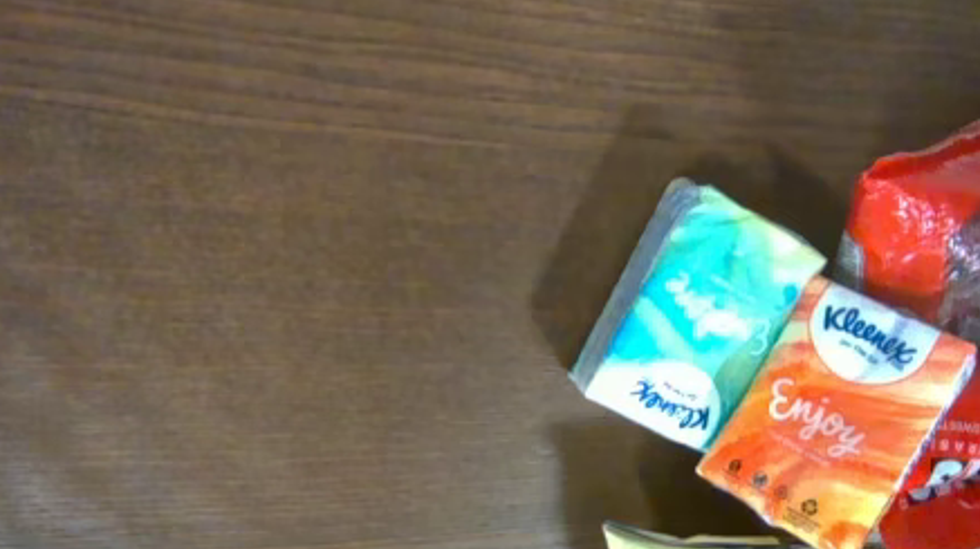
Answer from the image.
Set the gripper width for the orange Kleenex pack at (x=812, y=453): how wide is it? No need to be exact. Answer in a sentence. That'd be about 5 centimeters.
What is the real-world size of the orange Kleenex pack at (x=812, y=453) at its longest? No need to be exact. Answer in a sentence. That's around 7 centimeters.
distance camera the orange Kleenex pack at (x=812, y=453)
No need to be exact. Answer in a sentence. The orange Kleenex pack at (x=812, y=453) sits about 22 centimeters away.
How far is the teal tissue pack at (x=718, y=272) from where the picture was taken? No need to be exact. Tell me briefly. 22 centimeters from the camera.
